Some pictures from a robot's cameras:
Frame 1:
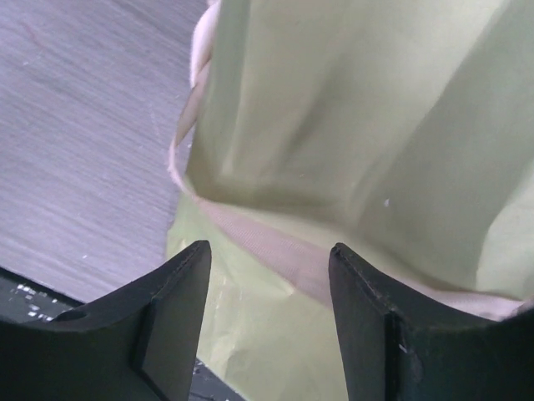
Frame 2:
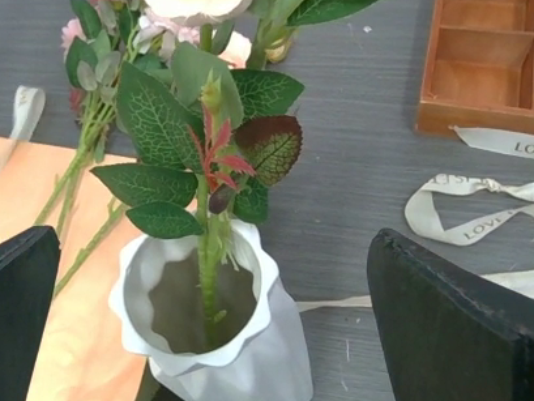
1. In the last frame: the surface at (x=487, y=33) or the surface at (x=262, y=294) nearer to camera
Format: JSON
{"answer": "surface at (x=262, y=294)"}
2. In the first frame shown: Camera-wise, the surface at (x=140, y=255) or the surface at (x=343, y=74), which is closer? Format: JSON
{"answer": "surface at (x=343, y=74)"}
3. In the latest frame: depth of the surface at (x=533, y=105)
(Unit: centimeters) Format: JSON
{"answer_cm": 47.4}
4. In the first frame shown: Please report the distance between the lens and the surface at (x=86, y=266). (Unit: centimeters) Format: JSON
{"answer_cm": 28.9}
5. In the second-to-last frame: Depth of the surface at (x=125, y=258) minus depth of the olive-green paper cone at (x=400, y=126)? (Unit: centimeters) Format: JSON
{"answer_cm": 15.4}
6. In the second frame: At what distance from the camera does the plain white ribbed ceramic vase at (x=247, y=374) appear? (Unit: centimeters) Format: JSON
{"answer_cm": 24.6}
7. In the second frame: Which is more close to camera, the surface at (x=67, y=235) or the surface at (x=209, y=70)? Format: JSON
{"answer": "surface at (x=209, y=70)"}
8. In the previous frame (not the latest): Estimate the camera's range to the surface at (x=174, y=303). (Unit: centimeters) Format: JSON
{"answer_cm": 9.7}
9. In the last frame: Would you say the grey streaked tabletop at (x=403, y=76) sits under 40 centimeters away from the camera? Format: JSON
{"answer": false}
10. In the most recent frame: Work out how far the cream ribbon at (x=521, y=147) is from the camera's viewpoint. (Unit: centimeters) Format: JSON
{"answer_cm": 49.8}
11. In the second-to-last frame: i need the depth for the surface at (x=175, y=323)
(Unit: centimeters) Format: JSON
{"answer_cm": 9.8}
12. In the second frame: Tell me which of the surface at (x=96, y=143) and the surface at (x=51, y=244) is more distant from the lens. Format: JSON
{"answer": "surface at (x=96, y=143)"}
